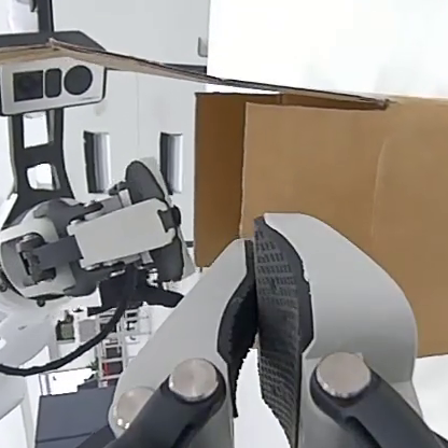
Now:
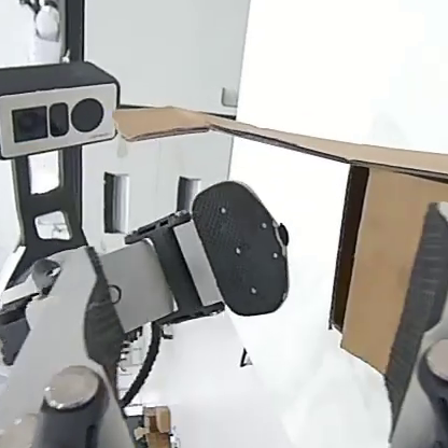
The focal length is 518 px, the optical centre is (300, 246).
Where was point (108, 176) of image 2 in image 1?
[87, 134]
